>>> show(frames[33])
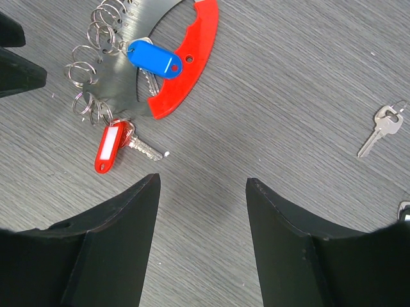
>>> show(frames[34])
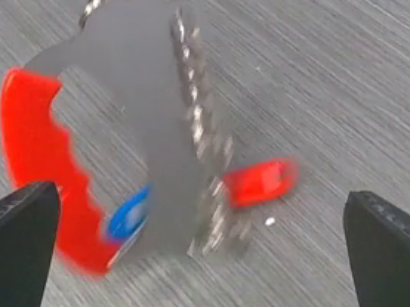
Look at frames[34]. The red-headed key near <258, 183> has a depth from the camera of 30.6 centimetres.
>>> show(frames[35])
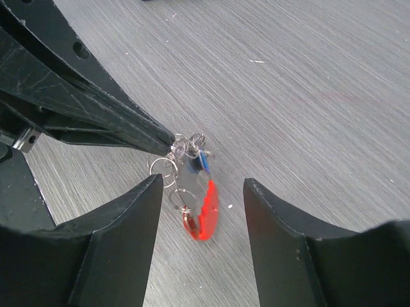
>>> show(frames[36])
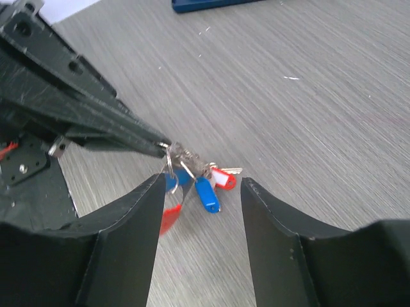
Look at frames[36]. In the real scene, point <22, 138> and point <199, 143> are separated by 28.7 centimetres, point to point.
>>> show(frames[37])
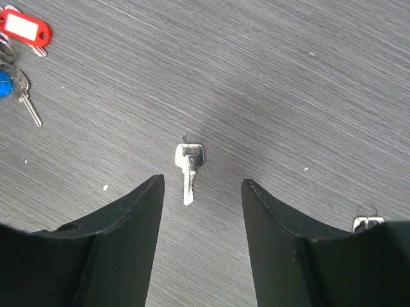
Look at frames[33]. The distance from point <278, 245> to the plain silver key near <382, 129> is 19.7 centimetres.
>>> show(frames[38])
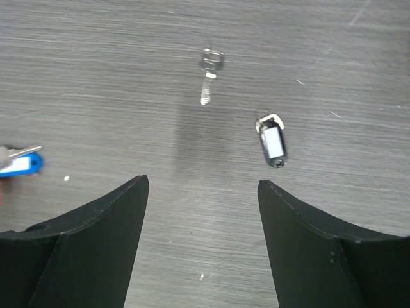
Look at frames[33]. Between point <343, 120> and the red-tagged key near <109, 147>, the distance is 20.5 centimetres.
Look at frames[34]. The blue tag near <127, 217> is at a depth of 27.2 centimetres.
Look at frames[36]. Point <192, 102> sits 39.4 centimetres from the camera.
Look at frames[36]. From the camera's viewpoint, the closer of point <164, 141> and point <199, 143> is point <164, 141>.
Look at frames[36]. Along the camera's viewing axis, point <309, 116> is 35.5 centimetres out.
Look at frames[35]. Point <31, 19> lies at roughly 11.1 centimetres from the camera.
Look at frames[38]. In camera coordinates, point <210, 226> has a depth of 27.1 centimetres.
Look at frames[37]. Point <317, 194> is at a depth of 20.3 centimetres.
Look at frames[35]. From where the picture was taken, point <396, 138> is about 33.3 centimetres away.
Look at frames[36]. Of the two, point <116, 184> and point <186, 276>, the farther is point <116, 184>.
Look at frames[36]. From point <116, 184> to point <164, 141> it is 20.0 centimetres.
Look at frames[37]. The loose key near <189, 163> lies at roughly 21.1 centimetres from the camera.
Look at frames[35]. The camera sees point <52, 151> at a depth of 35.9 centimetres.
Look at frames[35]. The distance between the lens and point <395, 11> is 43.1 centimetres.
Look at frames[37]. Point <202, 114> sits 20.7 centimetres from the camera.
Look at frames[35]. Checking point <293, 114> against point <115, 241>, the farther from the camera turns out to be point <293, 114>.
